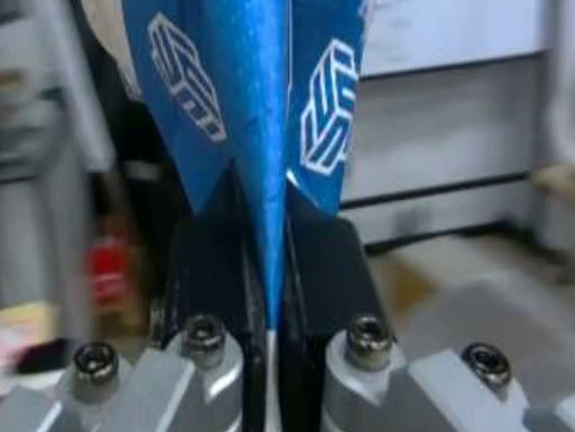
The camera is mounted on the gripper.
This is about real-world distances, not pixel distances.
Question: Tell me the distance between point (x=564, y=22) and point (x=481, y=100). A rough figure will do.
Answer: 0.5m

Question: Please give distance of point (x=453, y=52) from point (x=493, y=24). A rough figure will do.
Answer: 0.2m

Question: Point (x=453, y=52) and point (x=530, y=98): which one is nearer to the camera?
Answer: point (x=453, y=52)

